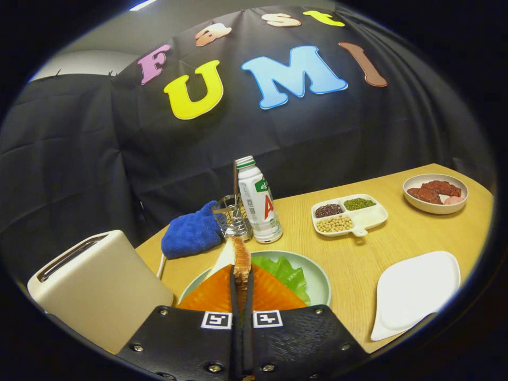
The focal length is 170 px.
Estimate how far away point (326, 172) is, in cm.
56.9
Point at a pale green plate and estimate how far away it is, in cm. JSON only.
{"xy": [320, 283], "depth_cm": 17.8}
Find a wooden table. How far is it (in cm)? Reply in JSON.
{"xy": [375, 248], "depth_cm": 20.9}
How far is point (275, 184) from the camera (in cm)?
65.0
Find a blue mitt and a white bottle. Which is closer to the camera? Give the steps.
Blue mitt: pixel (191, 233), depth ≈ 41.3 cm
White bottle: pixel (260, 201), depth ≈ 34.0 cm
Comparison: 34.0 < 41.3
Closer to the camera: white bottle
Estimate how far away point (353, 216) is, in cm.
31.0
